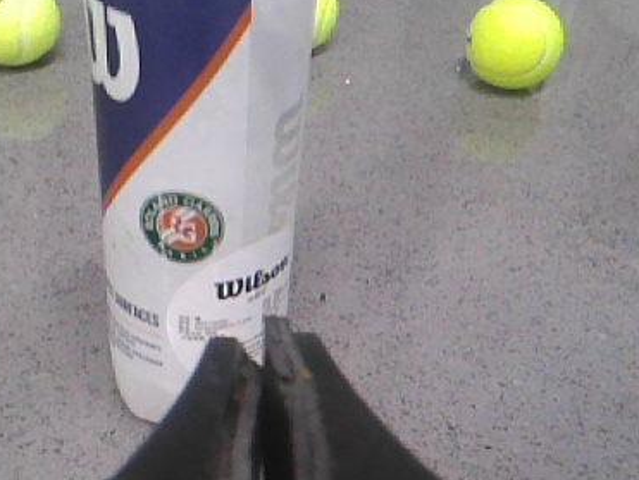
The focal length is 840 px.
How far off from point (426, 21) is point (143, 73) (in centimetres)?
48.0

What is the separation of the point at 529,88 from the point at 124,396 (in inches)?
15.08

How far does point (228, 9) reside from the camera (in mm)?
229

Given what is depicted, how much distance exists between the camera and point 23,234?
0.444 m

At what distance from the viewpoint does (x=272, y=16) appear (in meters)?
0.235

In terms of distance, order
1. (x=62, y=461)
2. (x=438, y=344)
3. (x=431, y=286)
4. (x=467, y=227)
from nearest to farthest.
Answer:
(x=62, y=461)
(x=438, y=344)
(x=431, y=286)
(x=467, y=227)

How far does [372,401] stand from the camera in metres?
0.370

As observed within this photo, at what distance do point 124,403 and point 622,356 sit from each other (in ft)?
0.738

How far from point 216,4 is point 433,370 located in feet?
0.708

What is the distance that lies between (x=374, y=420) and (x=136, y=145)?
0.597 feet

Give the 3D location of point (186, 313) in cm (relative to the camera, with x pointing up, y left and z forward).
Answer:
(-2.6, 4.7, 29.9)

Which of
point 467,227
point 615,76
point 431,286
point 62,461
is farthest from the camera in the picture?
point 615,76

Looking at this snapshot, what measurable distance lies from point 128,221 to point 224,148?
0.150 ft

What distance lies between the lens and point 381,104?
57.3 cm

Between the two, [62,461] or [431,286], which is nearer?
[62,461]

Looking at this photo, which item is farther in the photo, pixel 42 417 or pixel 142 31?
pixel 42 417

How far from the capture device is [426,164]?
0.518m

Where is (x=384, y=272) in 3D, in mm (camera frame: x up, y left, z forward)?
(-17, -33, 437)

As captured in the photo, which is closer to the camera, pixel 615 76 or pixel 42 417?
pixel 42 417

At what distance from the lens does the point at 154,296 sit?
0.970ft

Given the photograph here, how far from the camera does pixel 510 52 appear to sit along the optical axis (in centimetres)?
58.4

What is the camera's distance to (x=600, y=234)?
473mm

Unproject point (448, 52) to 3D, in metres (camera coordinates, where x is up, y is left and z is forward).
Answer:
(0.142, -0.097, 0.642)
